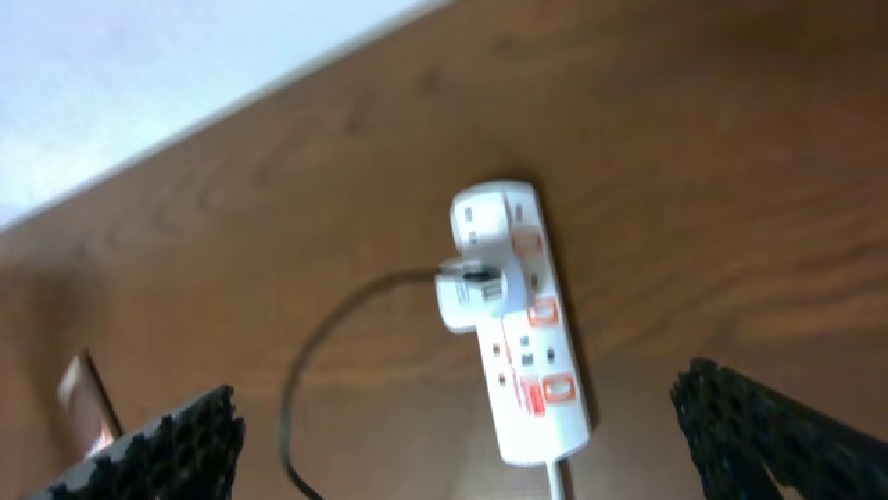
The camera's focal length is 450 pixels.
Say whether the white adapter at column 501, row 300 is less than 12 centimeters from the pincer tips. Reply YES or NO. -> NO
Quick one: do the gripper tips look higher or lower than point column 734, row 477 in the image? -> higher
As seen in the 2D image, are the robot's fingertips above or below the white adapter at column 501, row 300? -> below
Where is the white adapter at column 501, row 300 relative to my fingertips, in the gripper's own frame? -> right 4.1 centimeters; down 8.9 centimeters; forward 19.4 centimeters
